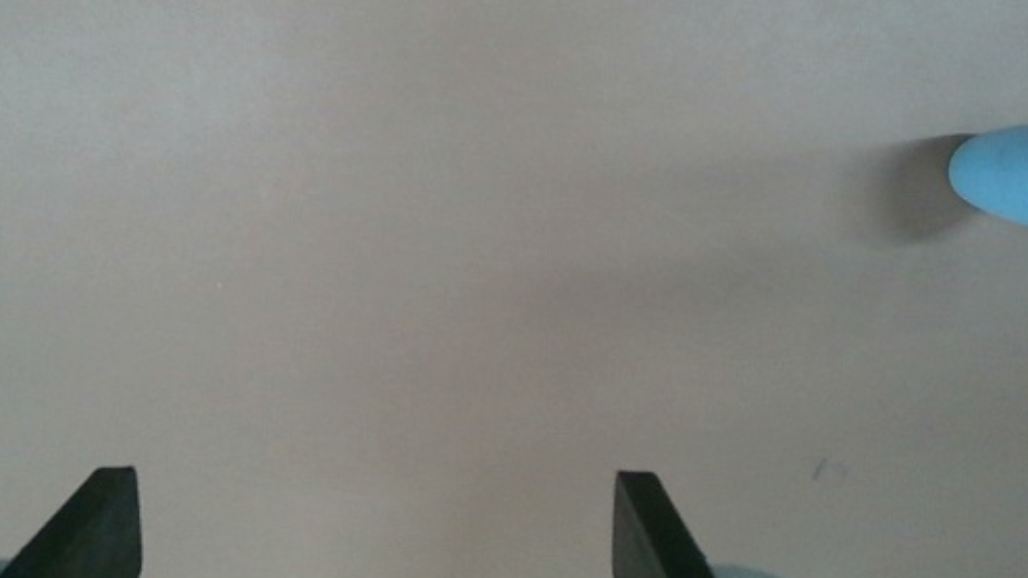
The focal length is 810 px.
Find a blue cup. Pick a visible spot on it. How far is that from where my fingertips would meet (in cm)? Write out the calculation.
Where the fingertips would meet: pixel (376, 519), depth ≈ 16.4 cm
Blue cup: pixel (1010, 173), depth ≈ 53.5 cm
Forward = object depth − fingertip depth = 53.5 − 16.4 = 37.1 cm
Right of the fingertips ≈ 40.1 cm
Down from the fingertips ≈ -9.0 cm
Distance = √(forward² + right² + down²) = √(37.1² + 40.1² + (-9.0)²) = 55.4 cm
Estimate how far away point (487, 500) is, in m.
0.643
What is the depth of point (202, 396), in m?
0.631
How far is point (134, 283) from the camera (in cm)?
62.0
